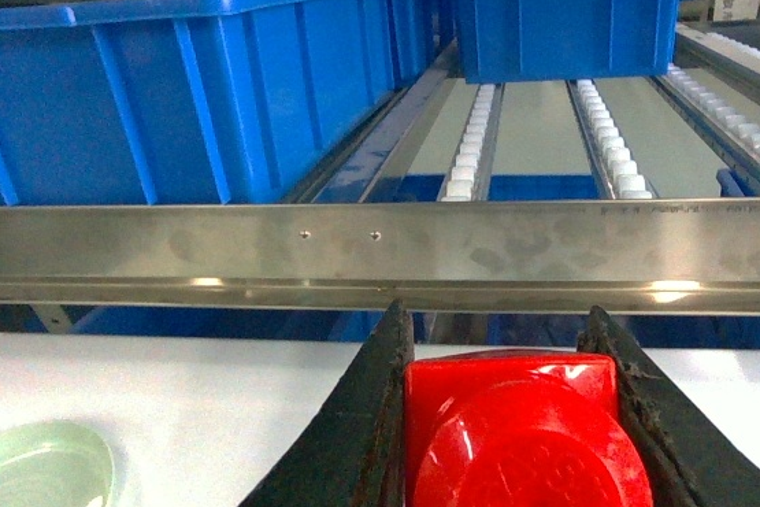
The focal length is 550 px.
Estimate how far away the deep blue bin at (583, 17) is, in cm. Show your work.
Physical span ≈ 32.3 cm
Opposite edges: (456, 24), (677, 13)
Span in the image = √((677 - 456)² + (24 - 13)²) = 221 px
Distance = focal length · physical span / span in the image = 550 · 32.3 / 221 = 80.4 cm
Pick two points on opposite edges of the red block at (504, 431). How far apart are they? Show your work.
Physical span ≈ 3.0 cm
Opposite edges: (406, 431), (623, 431)
Span in the image = 623 - 406 = 217 px
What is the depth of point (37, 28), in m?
0.379
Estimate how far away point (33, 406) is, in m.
0.506
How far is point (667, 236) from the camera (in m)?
0.386
